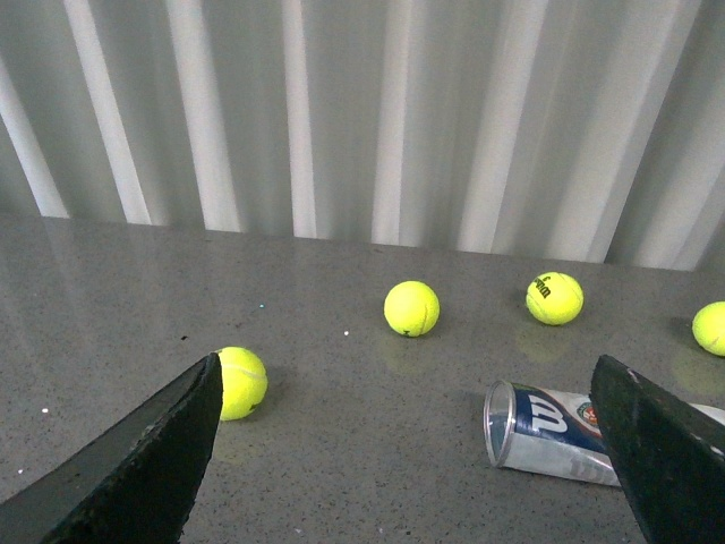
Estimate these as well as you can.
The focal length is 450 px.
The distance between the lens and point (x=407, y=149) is 67 cm.
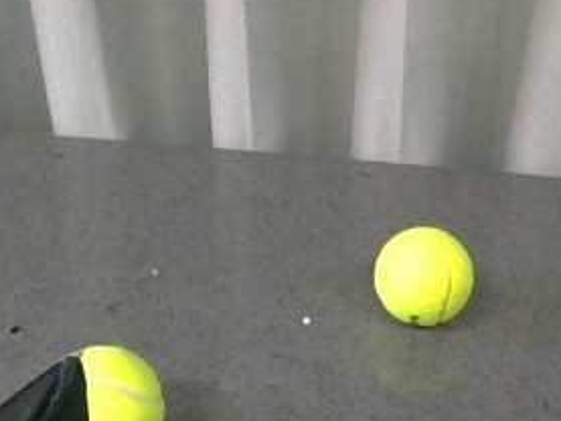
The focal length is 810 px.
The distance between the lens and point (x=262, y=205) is 69 cm.
